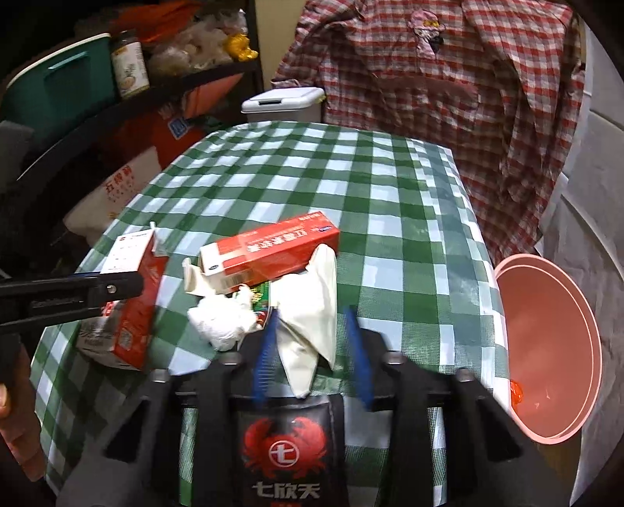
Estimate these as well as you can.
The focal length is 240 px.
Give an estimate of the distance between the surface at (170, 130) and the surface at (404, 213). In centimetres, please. 55.2 cm
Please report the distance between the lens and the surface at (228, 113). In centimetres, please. 69.9 cm
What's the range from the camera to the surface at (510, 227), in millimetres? 449 mm
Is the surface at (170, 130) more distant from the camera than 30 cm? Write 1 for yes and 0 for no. 1
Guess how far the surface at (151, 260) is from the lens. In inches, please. 6.8 in
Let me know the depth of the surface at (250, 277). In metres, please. 0.165 m
